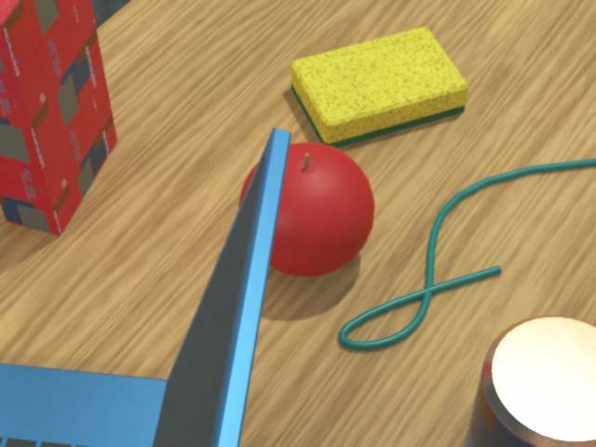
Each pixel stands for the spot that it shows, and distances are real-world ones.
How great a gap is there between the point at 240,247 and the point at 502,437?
0.158 m

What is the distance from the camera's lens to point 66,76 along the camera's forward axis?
642 mm

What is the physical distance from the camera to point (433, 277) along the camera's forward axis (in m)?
0.664

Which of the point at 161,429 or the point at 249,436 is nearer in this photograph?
the point at 161,429

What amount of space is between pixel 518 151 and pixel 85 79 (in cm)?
29.4

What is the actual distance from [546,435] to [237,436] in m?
0.180

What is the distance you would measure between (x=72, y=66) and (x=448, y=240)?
258 millimetres

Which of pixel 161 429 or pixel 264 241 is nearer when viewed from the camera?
pixel 264 241

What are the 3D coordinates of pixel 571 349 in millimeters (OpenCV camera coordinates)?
(128, 59, 505)

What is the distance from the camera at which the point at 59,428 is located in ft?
1.933

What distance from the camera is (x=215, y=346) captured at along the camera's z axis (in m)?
0.422

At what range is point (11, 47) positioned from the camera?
57.0 centimetres

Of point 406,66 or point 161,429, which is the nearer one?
point 161,429

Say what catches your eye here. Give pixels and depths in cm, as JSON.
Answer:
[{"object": "sponge", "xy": [377, 88], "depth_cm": 74.0}]

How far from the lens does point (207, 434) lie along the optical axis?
1.226ft

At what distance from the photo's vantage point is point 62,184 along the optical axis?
0.674 meters

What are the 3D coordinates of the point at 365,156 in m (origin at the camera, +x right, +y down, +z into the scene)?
(0.046, -0.045, 0.735)

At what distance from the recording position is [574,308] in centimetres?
65.4
